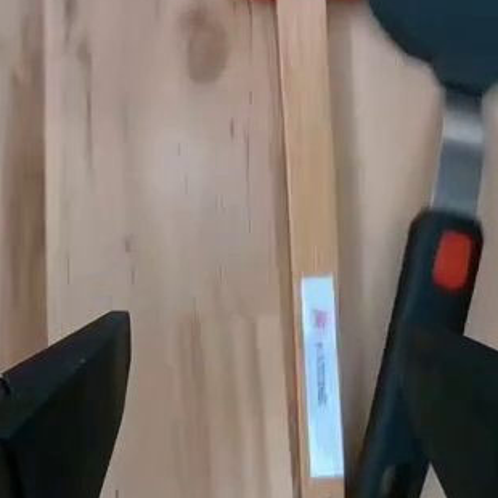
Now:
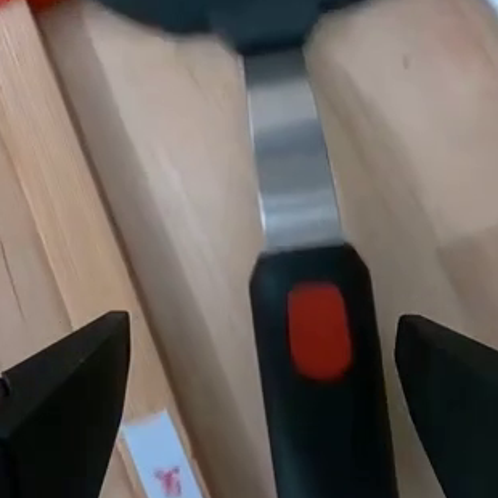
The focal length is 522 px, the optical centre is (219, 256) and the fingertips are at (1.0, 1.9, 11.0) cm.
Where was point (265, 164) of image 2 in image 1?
[444, 159]
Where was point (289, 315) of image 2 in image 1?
[439, 246]
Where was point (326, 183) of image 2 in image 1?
[476, 186]
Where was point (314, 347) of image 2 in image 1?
[448, 268]
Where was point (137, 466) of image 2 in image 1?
[303, 303]
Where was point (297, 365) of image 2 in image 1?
[435, 274]
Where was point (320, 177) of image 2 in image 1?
[473, 180]
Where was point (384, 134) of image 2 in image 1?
out of view
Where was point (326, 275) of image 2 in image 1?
[467, 233]
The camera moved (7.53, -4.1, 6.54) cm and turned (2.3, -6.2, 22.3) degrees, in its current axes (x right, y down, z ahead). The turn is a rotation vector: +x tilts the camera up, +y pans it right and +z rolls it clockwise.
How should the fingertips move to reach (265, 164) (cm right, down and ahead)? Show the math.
Match in image 1: (444, 159)
Lens distortion: small
Corrected for the turn = (444, 159) rotated by (-2.3, 6.2, -22.3) degrees = (457, 84)
Shift in x = 457 - 265 = 192 px
Pixels from centre = 457 - 219 = 238 px
Depth = (focal length × move right - pixels from centre × move ahead) / shift = (522 × 7.53 - 238 × 6.54) / 192 = (3930.66 - 1556.52) / 192 = 2374.14 / 192 = 12.4 cm
Right of the camera = (x - centre x) × depth / focal length = (265 - 219) × 12.4 / 522 = 1.1 cm
Down from the camera = (y - centre y) × depth / focal length = (164 - 256) × 12.4 / 522 = -2.2 cm
Offset = (right, down, depth) - fingertips = (1.1, -2.2, 12.4) - (1.0, 1.9, 11.0) = (0.1, -4.1, 1.4) cm
Between the fingers? no
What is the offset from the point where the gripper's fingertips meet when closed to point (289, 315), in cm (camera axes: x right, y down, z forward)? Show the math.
Match in image 1: (439, 246)
Lens distortion: small
Corrected for the turn = (439, 246) rotated by (-2.3, 6.2, -22.3) degrees = (489, 168)
Shift in x = 489 - 289 = 200 px
Pixels from centre = 489 - 219 = 270 px
Depth = (focal length × move right - pixels from centre × move ahead) / shift = (522 × 7.53 - 270 × 6.54) / 200 = (3930.66 - 1765.8) / 200 = 2164.86 / 200 = 10.8 cm
Right of the camera = (x - centre x) × depth / focal length = (289 - 219) × 10.8 / 522 = 1.4 cm
Down from the camera = (y - centre y) × depth / focal length = (315 - 256) × 10.8 / 522 = 1.2 cm
Offset = (right, down, depth) - fingertips = (1.4, 1.2, 10.8) - (1.0, 1.9, 11.0) = (0.4, -0.7, -0.2) cm
Between the fingers? yes
